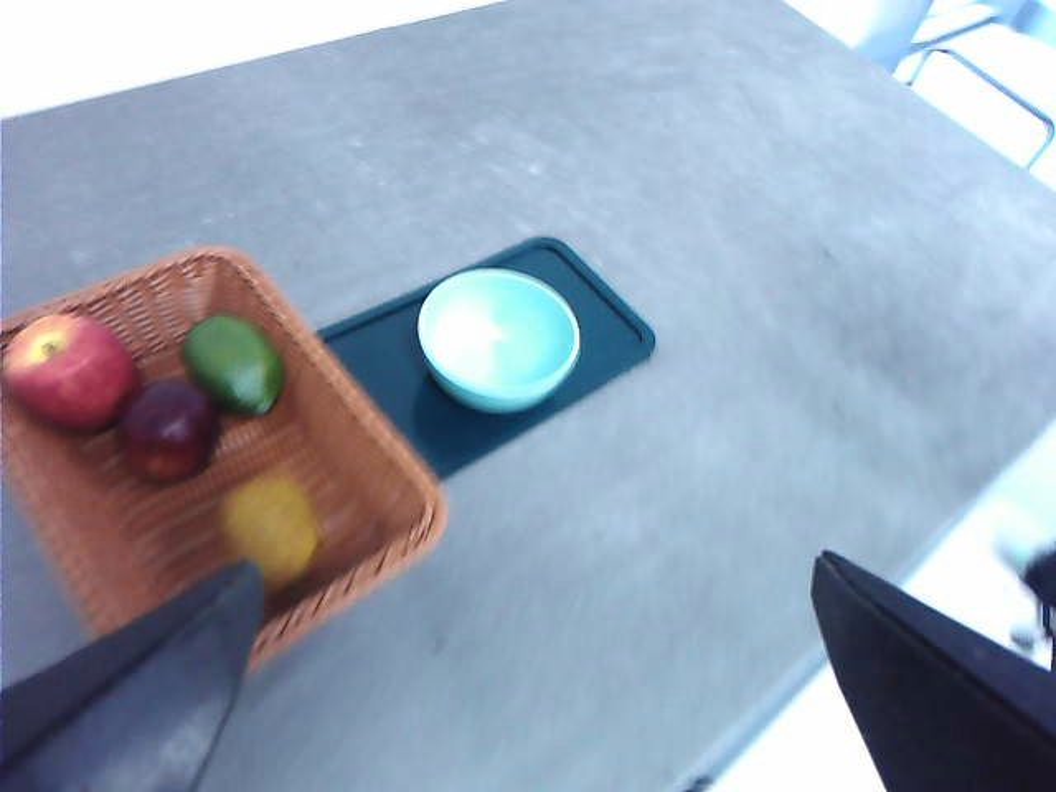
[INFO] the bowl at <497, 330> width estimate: 12.2cm
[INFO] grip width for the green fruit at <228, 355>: 7.3cm
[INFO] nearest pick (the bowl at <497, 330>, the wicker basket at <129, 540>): The wicker basket
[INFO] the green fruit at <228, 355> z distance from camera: 50.2cm
